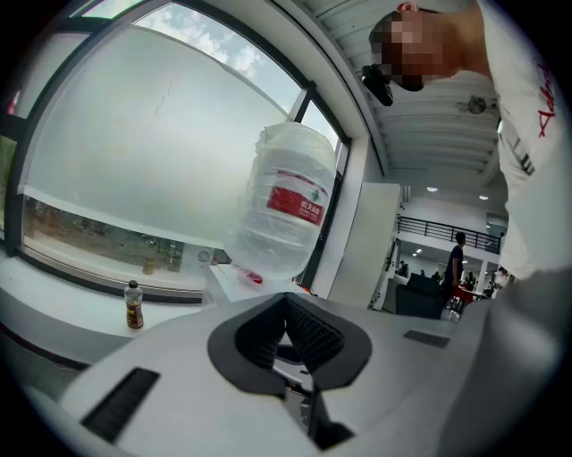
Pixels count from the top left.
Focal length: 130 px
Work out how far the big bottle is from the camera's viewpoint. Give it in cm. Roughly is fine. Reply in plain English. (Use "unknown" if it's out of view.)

31 centimetres from the camera.

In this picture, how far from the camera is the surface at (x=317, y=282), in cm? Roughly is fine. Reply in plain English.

Around 146 centimetres.

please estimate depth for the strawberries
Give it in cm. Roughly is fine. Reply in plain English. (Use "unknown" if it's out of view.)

unknown

